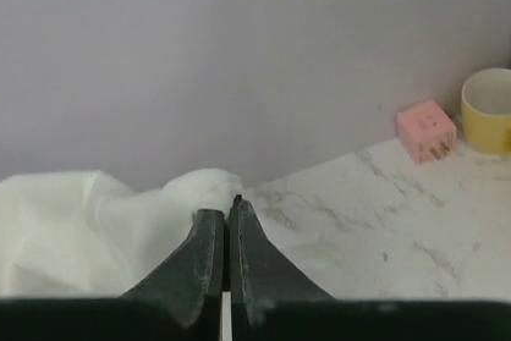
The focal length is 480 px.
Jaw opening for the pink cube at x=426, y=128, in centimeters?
7.2 cm
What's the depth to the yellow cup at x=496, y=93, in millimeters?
627 mm
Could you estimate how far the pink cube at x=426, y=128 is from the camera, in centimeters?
65.6 cm
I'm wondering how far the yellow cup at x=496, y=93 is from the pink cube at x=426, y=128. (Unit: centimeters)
9.9 cm
